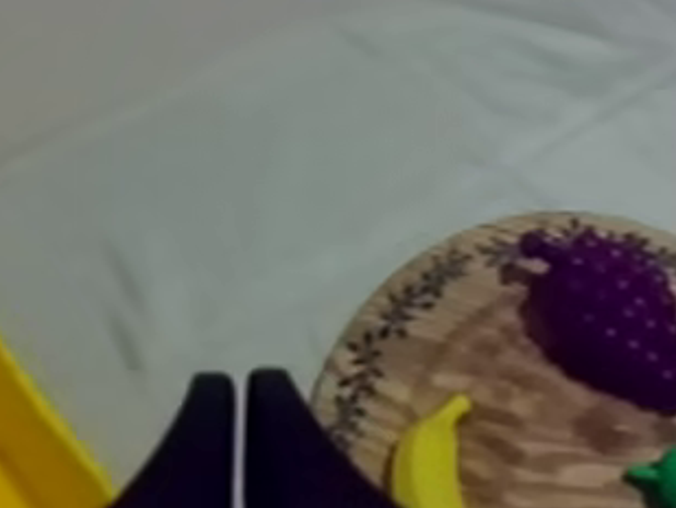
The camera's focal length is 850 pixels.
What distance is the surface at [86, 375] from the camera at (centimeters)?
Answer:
Approximately 49.2 cm
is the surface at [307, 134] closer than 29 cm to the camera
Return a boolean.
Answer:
False
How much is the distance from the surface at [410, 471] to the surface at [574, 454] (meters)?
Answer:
Approximately 0.107 m
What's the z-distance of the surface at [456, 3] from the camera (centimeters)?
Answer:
Approximately 70.1 cm
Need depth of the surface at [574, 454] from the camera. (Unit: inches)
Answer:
Approximately 18.2 in
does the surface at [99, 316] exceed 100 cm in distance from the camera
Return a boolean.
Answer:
False
